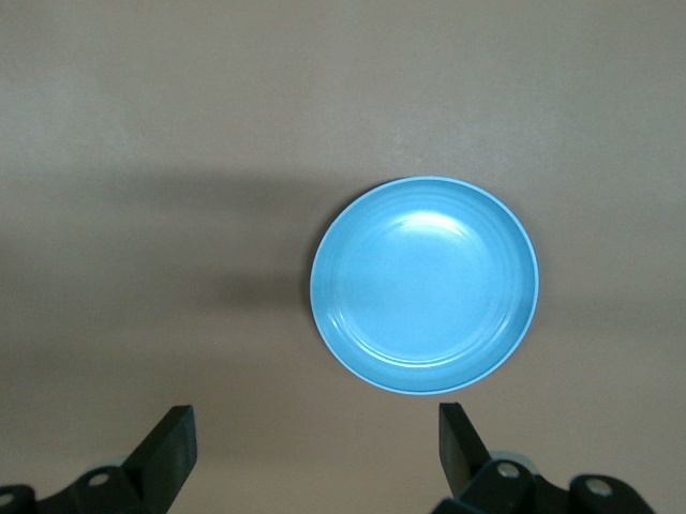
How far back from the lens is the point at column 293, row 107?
~35.2 centimeters.
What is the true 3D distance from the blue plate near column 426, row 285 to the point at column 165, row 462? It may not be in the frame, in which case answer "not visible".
~28.4 centimeters.
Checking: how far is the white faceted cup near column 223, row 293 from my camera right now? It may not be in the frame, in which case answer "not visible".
not visible
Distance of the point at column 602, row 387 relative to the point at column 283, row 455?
~32.2 centimeters.
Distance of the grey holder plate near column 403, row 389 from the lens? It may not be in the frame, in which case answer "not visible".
not visible
